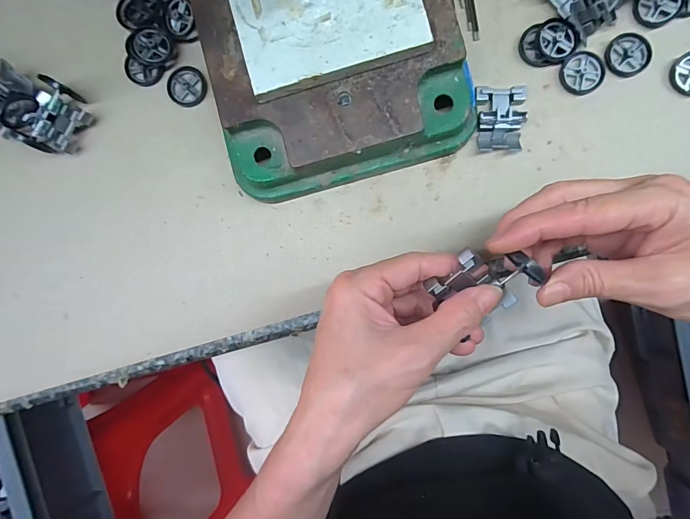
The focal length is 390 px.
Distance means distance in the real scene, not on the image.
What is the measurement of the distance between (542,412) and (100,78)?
0.477m

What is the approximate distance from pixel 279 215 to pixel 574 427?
341mm

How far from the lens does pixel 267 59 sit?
8.94 inches

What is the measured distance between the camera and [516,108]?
0.879 ft

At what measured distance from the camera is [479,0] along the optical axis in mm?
272

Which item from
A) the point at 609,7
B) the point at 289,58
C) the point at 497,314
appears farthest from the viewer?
the point at 497,314

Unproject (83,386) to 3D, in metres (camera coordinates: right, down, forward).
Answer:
(-0.188, 0.092, 0.280)

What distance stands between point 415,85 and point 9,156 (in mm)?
290

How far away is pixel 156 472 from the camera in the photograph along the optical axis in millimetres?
937

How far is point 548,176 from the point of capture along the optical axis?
0.264 metres

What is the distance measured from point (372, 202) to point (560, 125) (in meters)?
0.136

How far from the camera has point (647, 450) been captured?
2.372 feet

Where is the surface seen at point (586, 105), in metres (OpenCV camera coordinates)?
(0.163, -0.104, 0.266)

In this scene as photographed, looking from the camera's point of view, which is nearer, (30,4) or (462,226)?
(462,226)

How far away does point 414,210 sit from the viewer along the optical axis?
0.888ft

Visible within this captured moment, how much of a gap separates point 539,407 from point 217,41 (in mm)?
415

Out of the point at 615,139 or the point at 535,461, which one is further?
the point at 535,461

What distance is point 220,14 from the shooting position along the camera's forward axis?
0.243 m

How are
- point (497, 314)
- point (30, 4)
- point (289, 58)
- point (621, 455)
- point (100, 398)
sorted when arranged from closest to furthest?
point (289, 58)
point (30, 4)
point (621, 455)
point (497, 314)
point (100, 398)

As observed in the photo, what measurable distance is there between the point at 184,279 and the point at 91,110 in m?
0.142

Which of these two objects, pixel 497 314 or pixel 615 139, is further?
pixel 497 314

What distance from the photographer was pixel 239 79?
241 millimetres

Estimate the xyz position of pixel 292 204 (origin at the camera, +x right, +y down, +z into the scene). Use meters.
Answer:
(-0.037, -0.039, 0.276)
